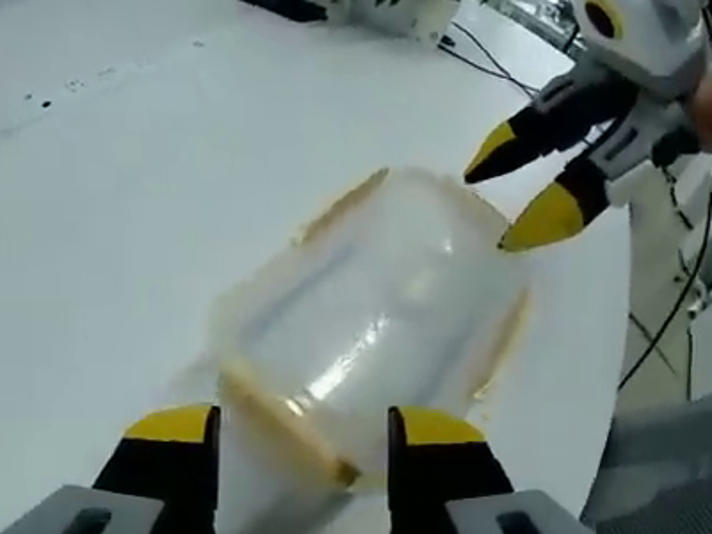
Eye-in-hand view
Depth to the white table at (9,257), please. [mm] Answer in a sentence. It's roughly 167 millimeters from the lens.
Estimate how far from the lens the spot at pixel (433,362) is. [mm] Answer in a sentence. Its depth is about 238 millimeters.
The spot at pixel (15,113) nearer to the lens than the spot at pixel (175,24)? yes
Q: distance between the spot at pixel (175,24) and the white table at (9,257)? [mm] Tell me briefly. approx 408 millimeters
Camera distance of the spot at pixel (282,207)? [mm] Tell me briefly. Around 268 millimeters.
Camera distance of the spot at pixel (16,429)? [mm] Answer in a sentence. The spot at pixel (16,429) sits about 122 millimeters away.
